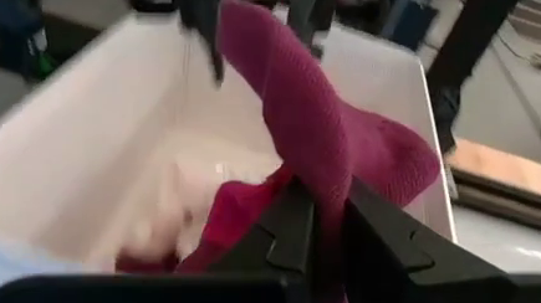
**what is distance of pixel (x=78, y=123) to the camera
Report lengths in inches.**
12.4 in

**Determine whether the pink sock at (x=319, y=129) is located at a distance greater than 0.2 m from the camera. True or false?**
false

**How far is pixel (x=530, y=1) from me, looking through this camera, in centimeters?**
399.7 cm

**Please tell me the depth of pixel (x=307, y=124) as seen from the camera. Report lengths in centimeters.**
9.6 cm

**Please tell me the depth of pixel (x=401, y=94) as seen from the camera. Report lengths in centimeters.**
45.7 cm

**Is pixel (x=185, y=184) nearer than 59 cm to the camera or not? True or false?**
true

